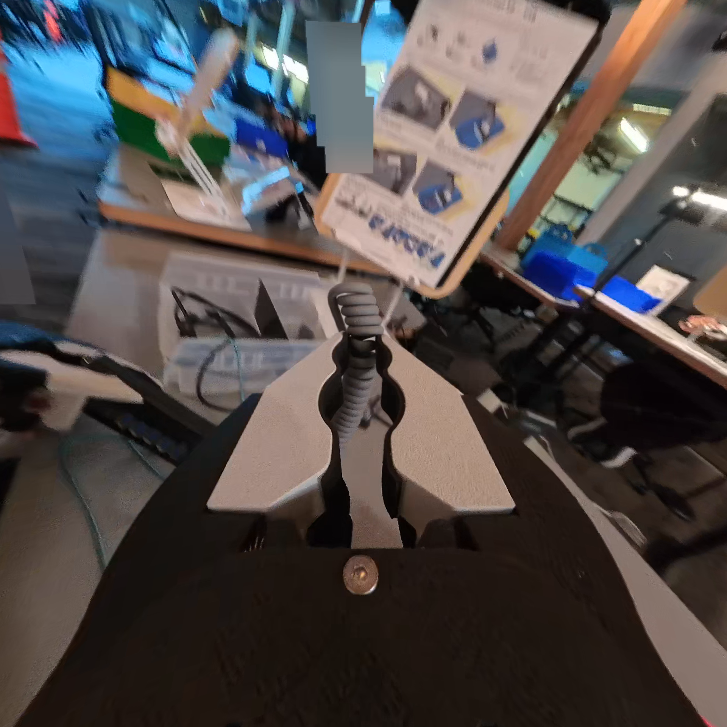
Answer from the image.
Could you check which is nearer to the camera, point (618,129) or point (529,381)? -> Point (529,381) is the nearer one.
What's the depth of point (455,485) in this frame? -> 0.2 feet from the camera.
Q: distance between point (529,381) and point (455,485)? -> roughly 7.6 feet
